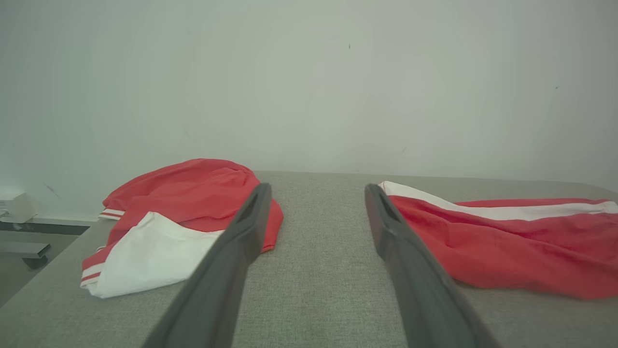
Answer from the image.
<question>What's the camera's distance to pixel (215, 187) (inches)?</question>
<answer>13.2</answer>
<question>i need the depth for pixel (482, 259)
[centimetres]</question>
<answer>23.8</answer>
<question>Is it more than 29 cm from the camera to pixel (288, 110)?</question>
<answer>Yes</answer>
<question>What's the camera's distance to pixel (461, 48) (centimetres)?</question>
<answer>54.9</answer>
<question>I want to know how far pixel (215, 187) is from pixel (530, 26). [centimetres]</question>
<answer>80.0</answer>
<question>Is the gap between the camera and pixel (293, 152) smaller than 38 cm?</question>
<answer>No</answer>
